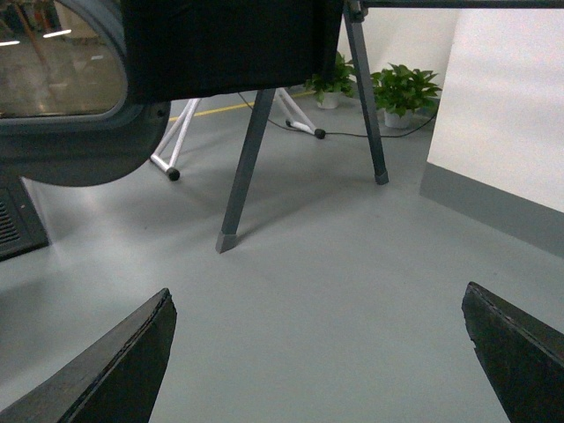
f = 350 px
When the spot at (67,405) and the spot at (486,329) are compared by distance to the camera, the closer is the spot at (67,405).
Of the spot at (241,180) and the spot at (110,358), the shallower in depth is the spot at (110,358).
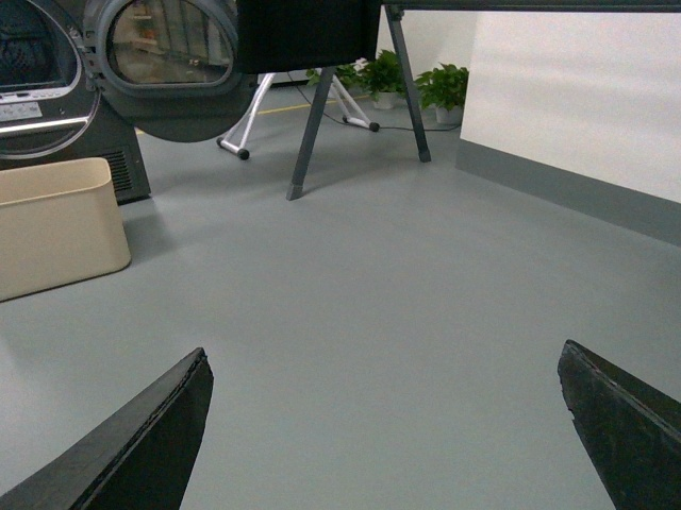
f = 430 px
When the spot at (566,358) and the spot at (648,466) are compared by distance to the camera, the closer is the spot at (648,466).
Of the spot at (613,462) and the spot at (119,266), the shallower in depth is the spot at (613,462).
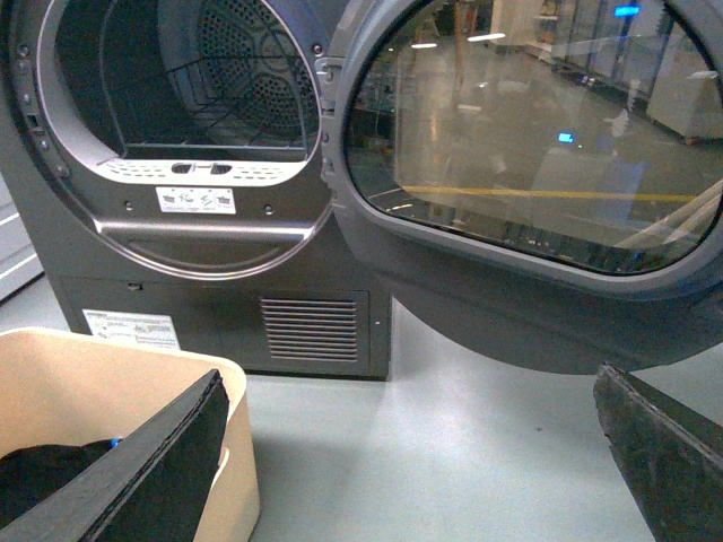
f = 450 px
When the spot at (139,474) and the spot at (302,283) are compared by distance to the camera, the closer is the spot at (139,474).
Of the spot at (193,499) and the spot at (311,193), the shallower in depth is the spot at (193,499).
